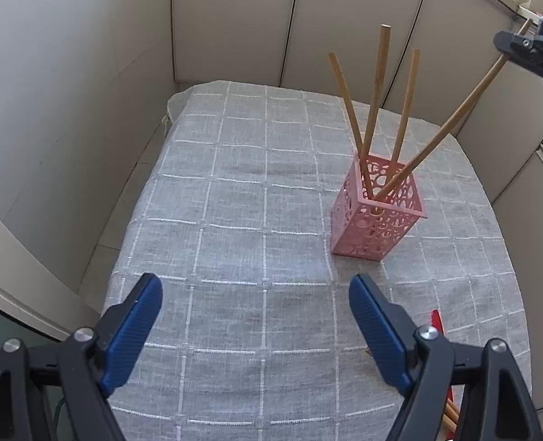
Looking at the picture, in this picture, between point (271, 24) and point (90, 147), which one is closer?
point (90, 147)

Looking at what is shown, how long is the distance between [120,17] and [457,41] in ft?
3.290

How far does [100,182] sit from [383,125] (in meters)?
0.609

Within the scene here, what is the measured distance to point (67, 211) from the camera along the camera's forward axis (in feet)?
1.421

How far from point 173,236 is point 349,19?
0.801 metres

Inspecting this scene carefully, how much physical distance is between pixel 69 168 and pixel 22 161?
13.2 cm

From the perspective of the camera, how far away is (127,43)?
1.611 ft

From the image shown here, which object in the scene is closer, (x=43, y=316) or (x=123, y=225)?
(x=43, y=316)

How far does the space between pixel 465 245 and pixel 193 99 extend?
503 millimetres

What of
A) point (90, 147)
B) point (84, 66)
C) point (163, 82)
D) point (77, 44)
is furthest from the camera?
point (163, 82)

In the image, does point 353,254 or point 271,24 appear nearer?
point 353,254

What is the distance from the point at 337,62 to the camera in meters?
0.235

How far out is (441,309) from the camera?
28.2cm

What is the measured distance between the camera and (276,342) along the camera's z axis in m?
0.241

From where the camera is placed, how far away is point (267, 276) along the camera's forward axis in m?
0.277

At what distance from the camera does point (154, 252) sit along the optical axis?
0.268 m

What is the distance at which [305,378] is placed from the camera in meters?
0.225

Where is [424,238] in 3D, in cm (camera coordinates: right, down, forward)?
(21.2, 2.7, 34.4)

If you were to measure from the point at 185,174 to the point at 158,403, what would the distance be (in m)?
0.265

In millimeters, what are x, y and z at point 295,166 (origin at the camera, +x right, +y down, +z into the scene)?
(34, -73, 376)

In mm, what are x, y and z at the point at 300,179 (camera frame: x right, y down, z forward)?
(39, -55, 367)

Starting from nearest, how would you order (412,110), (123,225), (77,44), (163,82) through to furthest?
1. (77,44)
2. (123,225)
3. (163,82)
4. (412,110)

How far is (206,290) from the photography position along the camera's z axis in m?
0.257
